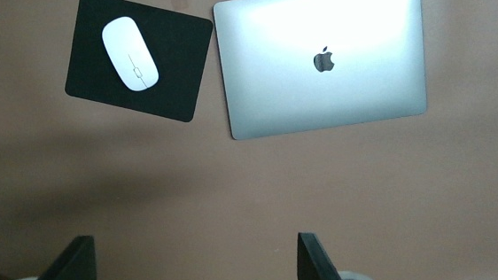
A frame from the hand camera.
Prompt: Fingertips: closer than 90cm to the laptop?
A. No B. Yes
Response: B

